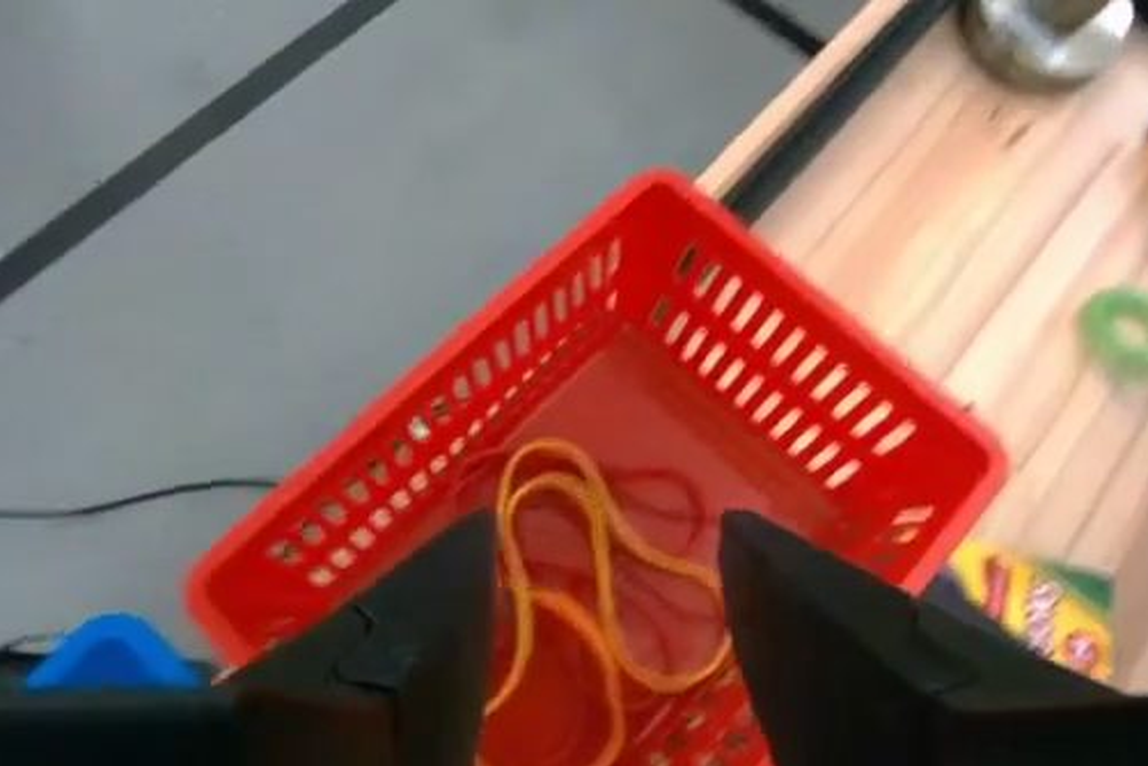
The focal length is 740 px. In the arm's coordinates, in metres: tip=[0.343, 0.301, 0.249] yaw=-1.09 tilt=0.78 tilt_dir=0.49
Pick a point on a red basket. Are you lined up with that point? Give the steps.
Red basket: pixel (661, 352)
Spot straight below the gripper: (589, 641)
Offset right in the picture ≈ 0.023 m
Offset up in the picture ≈ 0.086 m
Picture right, in the arm's axes = (cos(yaw), sin(yaw)) = (cos(-1.09), sin(-1.09)) = (0.462, -0.887)
Picture up, in the arm's axes = (-sin(yaw), cos(yaw)) = (0.887, 0.462)
Move = offset right × picture right + offset up × picture up = 0.023 × (0.462, -0.887) + 0.086 × (0.887, 0.462) = (0.087, 0.019) m
New position = tip + move = (0.343, 0.301) + (0.087, 0.019) = (0.430, 0.320) m
Distance to move = √(0.087² + 0.019²) = 0.089 m
Lined up (within 0.02 m)? 0.089 ≥ 0.02, so no
